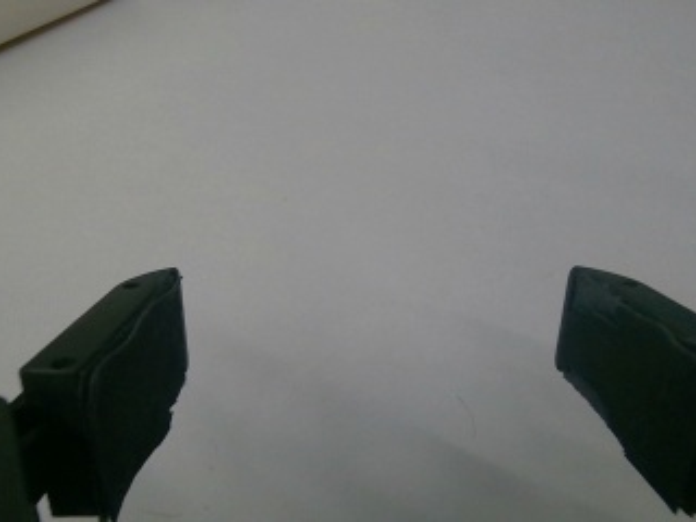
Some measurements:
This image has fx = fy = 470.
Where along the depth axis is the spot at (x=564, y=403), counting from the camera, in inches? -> 5.1
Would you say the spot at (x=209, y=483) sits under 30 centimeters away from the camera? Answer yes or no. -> yes
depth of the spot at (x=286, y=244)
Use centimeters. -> 17.4
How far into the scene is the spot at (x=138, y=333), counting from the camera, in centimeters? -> 7.4
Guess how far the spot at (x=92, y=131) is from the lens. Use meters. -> 0.236
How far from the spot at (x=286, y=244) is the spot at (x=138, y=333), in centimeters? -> 10.2
